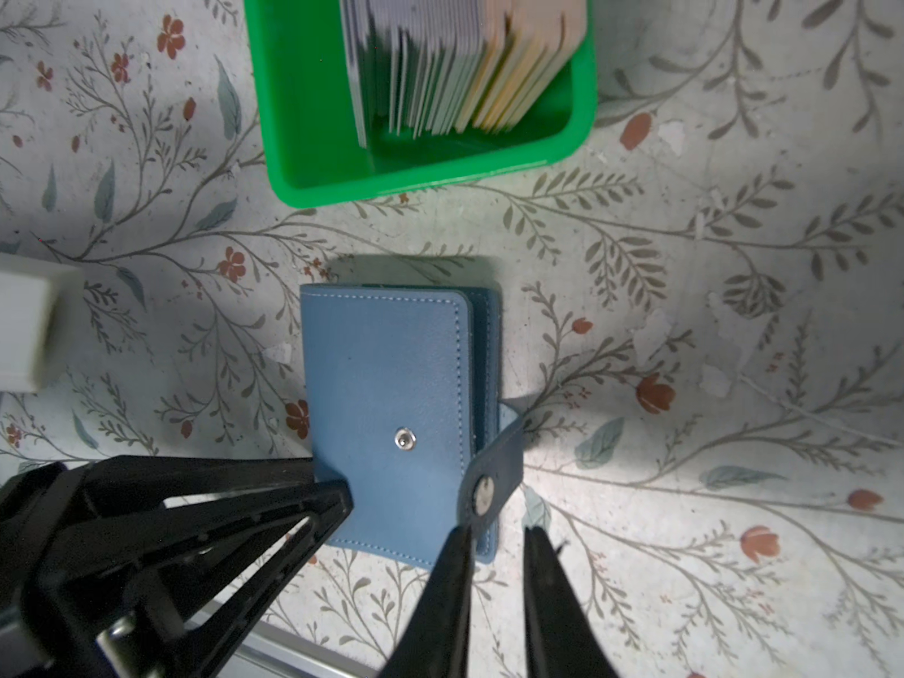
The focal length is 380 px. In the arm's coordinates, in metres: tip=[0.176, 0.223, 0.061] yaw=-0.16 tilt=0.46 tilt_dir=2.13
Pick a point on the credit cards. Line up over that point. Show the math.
Credit cards: pixel (463, 64)
Spot straight below the gripper: (539, 454)
Error right in the image ≈ -0.010 m
Error up in the image ≈ 0.111 m
Image right, in the arm's axes = (cos(yaw), sin(yaw)) = (cos(-0.16), sin(-0.16)) = (0.987, -0.159)
Image up, in the arm's axes = (-sin(yaw), cos(yaw)) = (0.159, 0.987)
Move = error right · image right + error up · image up = -0.010 · (0.987, -0.159) + 0.111 · (0.159, 0.987) = (0.008, 0.111) m
Goal = tip + move = (0.176, 0.223) + (0.008, 0.111) = (0.184, 0.334) m
Length of the move = √(0.008² + 0.111²) = 0.111 m
Already lined up (within 0.02 m)? 0.111 ≥ 0.02, so no
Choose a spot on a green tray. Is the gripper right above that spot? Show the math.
Green tray: pixel (303, 117)
Spot straight below the gripper: (539, 454)
Error right in the image ≈ -0.068 m
Error up in the image ≈ 0.110 m
Image right, in the arm's axes = (cos(yaw), sin(yaw)) = (cos(-0.16), sin(-0.16)) = (0.987, -0.159)
Image up, in the arm's axes = (-sin(yaw), cos(yaw)) = (0.159, 0.987)
Move = error right · image right + error up · image up = -0.068 · (0.987, -0.159) + 0.110 · (0.159, 0.987) = (-0.050, 0.119) m
Goal = tip + move = (0.176, 0.223) + (-0.050, 0.119) = (0.126, 0.342) m
Length of the move = √((-0.050)² + 0.119²) = 0.129 m
Lined up (within 0.02 m)? 0.129 ≥ 0.02, so no
